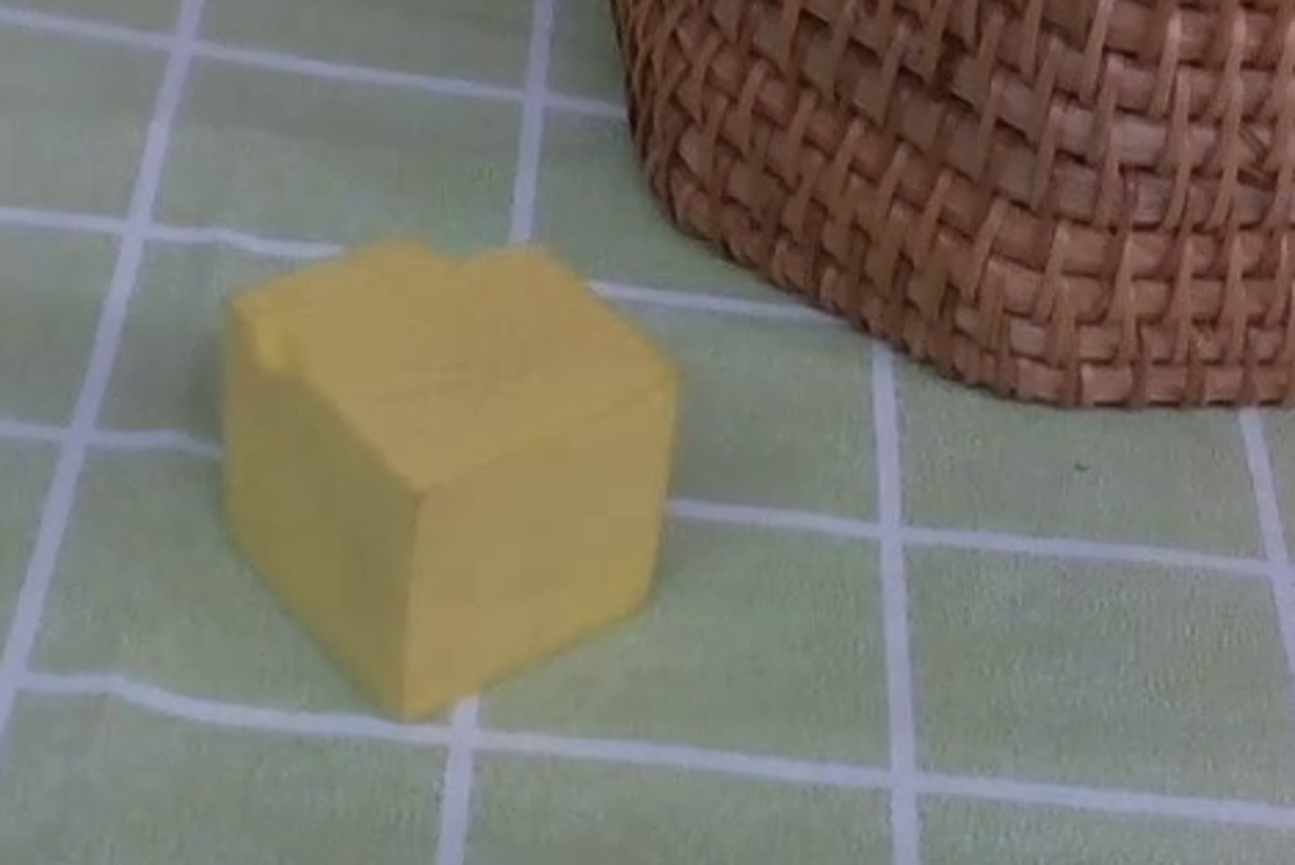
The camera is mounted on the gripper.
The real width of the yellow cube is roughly 4.9 cm.
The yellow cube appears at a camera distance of 24.6 cm.
